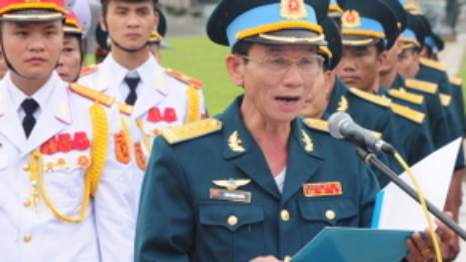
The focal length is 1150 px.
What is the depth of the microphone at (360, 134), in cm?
320.9
